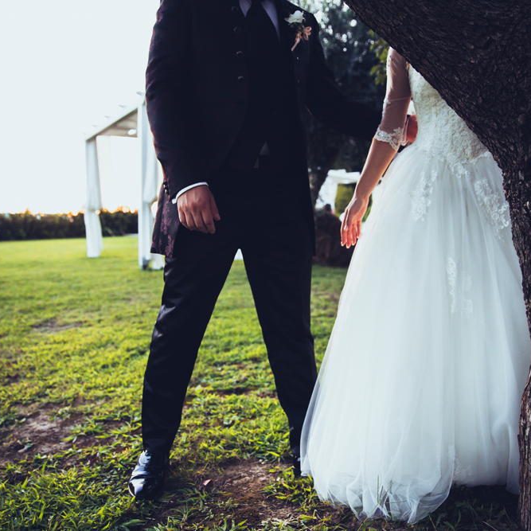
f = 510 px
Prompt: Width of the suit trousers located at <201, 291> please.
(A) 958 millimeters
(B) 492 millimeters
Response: (B) 492 millimeters

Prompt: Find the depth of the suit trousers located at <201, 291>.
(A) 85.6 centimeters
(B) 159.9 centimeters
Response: (B) 159.9 centimeters

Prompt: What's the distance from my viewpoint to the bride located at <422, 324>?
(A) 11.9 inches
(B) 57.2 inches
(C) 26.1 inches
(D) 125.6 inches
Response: (B) 57.2 inches

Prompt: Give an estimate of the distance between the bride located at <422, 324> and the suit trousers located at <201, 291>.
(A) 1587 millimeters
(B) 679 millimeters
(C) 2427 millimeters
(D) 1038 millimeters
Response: (B) 679 millimeters

